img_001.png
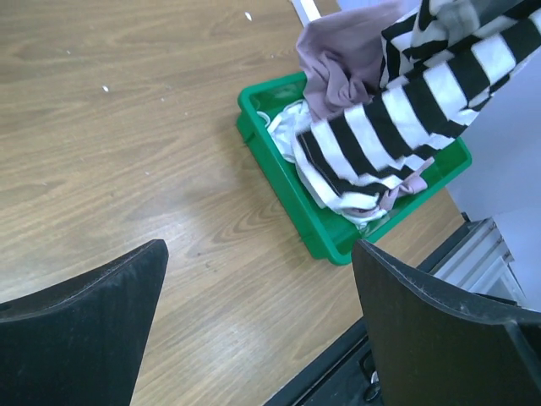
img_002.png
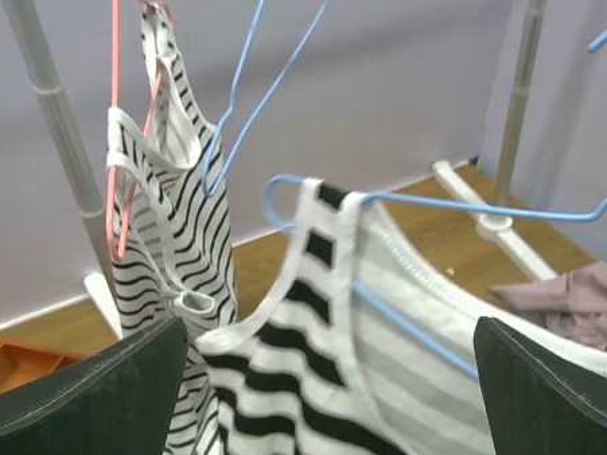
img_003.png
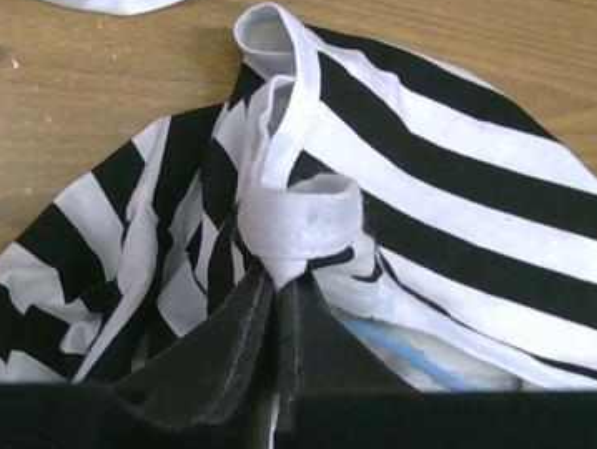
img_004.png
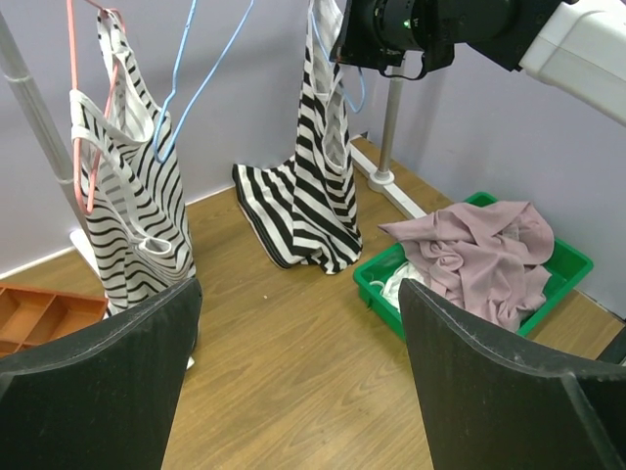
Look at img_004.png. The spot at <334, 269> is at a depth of 70.5 cm.
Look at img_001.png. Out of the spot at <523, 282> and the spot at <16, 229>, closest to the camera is the spot at <16, 229>.
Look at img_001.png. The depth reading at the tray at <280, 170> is 39.5 cm.
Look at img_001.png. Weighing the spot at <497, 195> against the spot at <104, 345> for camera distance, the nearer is the spot at <104, 345>.
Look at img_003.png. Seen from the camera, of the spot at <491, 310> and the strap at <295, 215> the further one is the spot at <491, 310>.
